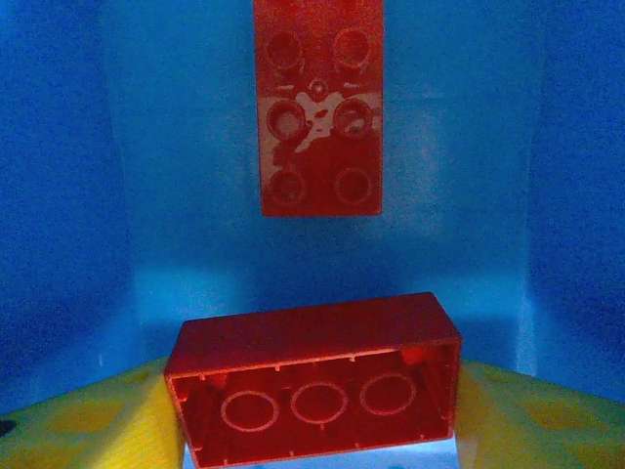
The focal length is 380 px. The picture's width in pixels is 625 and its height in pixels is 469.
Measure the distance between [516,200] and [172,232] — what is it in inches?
4.17

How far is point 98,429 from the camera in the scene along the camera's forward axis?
0.232ft

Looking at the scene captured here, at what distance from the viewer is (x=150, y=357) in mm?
127

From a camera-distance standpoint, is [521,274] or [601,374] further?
[521,274]

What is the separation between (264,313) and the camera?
9.3 cm

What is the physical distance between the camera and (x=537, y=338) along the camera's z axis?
0.117m

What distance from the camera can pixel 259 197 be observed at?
0.117m

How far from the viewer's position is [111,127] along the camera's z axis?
11.4 cm

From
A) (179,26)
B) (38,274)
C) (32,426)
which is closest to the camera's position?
(32,426)

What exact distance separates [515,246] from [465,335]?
3.2 cm

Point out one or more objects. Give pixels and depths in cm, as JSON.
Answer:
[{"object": "red brick", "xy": [312, 375], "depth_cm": 8.6}, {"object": "tray floor", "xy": [469, 195], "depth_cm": 11.5}]

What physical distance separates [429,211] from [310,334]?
5.6 centimetres

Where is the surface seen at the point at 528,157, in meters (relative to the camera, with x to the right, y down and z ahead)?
(0.063, -0.024, 0.112)

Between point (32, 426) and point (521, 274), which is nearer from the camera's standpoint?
point (32, 426)

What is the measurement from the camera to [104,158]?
0.360 ft

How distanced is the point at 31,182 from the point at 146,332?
2.41 inches

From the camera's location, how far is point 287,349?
81 millimetres

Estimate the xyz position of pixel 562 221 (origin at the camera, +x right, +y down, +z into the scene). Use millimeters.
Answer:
(68, -5, 103)
